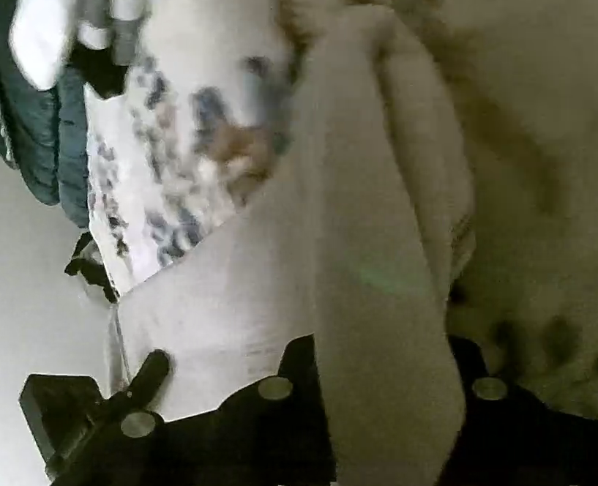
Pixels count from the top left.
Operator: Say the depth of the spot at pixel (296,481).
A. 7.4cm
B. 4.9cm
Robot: A
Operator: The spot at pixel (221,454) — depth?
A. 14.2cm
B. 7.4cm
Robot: B
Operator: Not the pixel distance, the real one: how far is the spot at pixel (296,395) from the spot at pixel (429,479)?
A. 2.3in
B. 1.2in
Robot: B
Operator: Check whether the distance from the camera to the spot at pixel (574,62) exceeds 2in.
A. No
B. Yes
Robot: B
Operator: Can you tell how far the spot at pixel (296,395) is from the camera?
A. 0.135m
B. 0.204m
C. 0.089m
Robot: C
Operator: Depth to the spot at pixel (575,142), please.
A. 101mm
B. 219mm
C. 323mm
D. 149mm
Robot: A
